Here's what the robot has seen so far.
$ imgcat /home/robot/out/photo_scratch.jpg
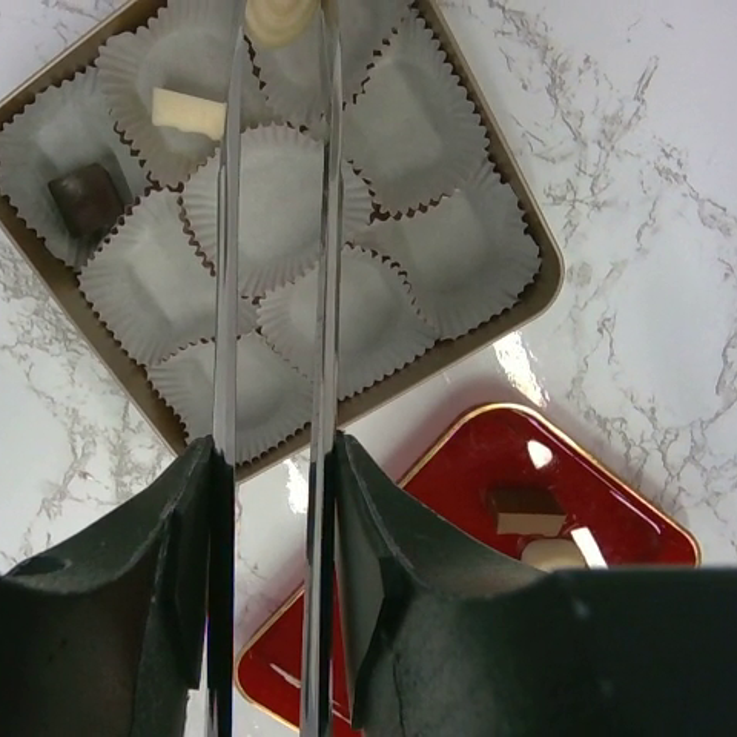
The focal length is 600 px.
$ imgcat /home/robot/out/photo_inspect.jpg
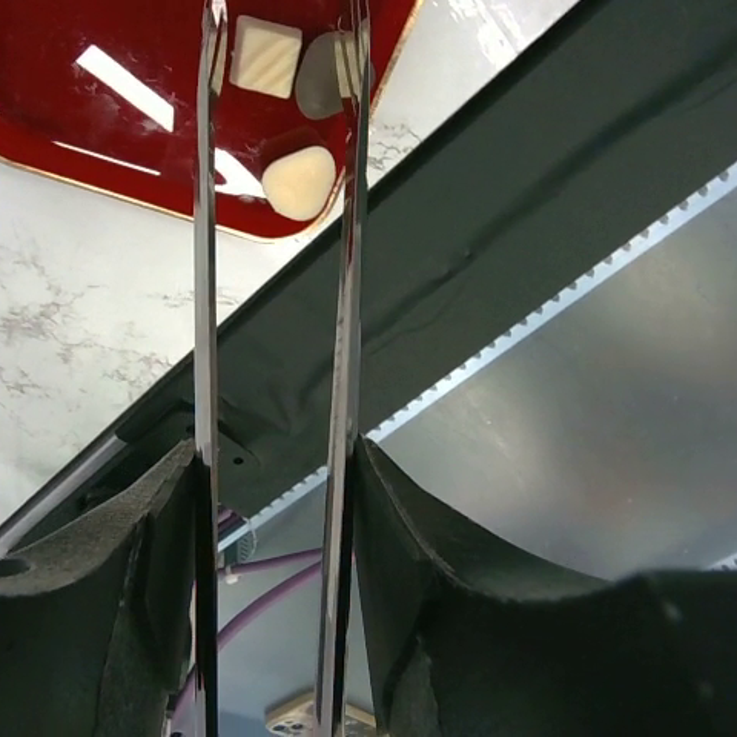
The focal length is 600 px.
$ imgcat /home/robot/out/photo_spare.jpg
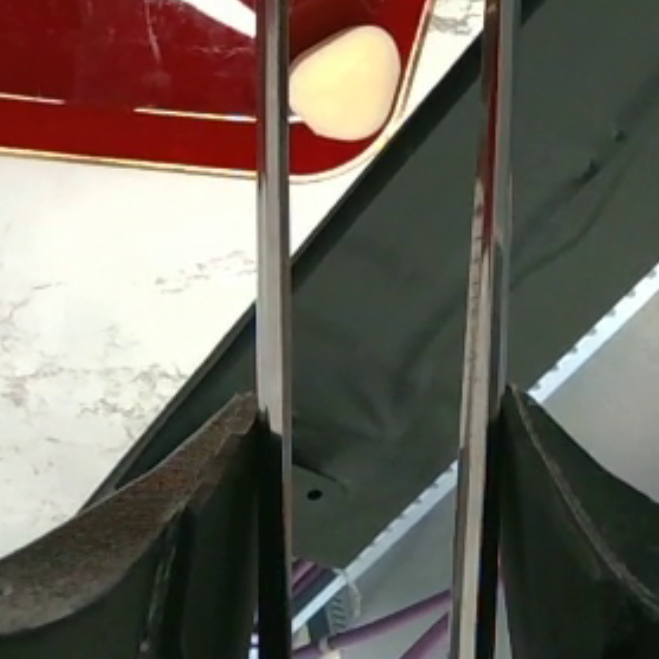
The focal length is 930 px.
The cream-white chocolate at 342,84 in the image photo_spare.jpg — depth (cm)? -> 26.3 cm.
